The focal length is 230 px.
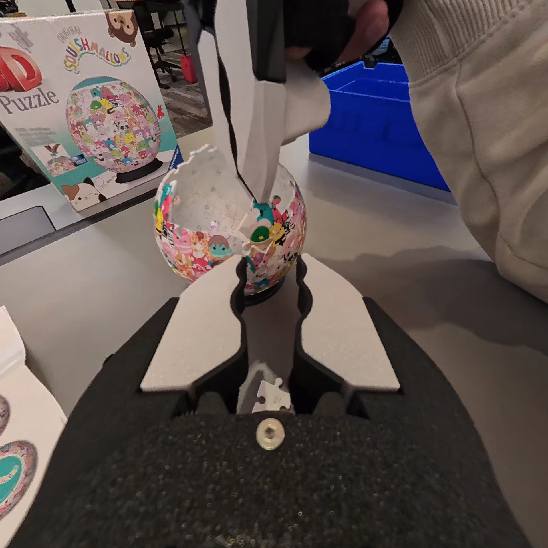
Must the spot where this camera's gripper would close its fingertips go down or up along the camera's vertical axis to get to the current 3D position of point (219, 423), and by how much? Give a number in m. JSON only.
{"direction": "down", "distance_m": 0.043}

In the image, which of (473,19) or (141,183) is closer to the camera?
(473,19)

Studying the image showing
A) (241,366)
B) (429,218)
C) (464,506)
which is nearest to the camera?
(464,506)

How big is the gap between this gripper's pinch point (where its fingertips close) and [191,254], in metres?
0.056

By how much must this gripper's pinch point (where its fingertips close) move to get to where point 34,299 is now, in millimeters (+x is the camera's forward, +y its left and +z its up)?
(106, 259, -37)

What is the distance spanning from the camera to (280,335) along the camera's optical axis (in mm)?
213

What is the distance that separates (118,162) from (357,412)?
1.451ft

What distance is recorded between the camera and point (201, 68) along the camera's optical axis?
13.3 cm

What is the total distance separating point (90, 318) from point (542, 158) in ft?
1.241

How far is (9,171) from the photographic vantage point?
54.32 inches

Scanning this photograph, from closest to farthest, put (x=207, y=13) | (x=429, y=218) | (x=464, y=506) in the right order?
1. (x=464, y=506)
2. (x=207, y=13)
3. (x=429, y=218)

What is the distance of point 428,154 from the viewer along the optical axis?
32.6 centimetres

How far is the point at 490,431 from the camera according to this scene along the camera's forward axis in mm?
161

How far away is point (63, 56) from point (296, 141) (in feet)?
1.176

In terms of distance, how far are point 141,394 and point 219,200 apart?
0.118 meters

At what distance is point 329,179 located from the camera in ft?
1.245

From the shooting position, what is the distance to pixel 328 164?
0.411 m

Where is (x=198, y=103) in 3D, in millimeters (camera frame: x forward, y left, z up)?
(2821, 923, 2089)

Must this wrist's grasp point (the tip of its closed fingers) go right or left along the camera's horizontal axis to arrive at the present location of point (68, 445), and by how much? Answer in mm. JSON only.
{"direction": "left", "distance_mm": 44}

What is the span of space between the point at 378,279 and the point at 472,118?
0.147 metres

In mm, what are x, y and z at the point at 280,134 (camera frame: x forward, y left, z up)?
(111, -3, 67)

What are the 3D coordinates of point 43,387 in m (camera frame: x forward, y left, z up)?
(0.188, 0.188, -0.093)

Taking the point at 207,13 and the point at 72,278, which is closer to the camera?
the point at 207,13

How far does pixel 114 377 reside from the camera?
0.209 feet

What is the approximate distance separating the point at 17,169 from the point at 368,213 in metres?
2.070

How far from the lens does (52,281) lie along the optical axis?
0.866ft

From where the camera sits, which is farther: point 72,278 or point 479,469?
point 72,278
